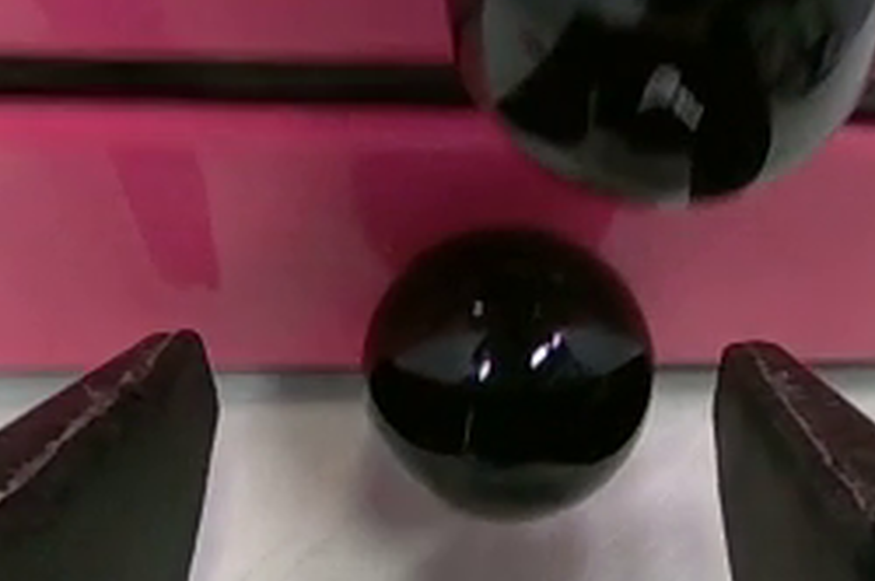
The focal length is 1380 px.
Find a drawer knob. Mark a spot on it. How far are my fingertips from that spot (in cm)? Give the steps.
Where the fingertips would meet: at (456, 370), depth ≈ 14.9 cm
Drawer knob: at (509, 372), depth ≈ 13.0 cm
Forward = object depth − fingertip depth = 13.0 − 14.9 = -1.9 cm
Right of the fingertips ≈ 0.6 cm
Down from the fingertips ≈ -0.2 cm
Distance = √(forward² + right² + down²) = √((-1.9)² + 0.6² + (-0.2)²) = 2.0 cm
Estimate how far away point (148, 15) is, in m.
0.11
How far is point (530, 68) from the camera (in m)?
0.09
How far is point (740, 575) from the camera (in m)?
0.13
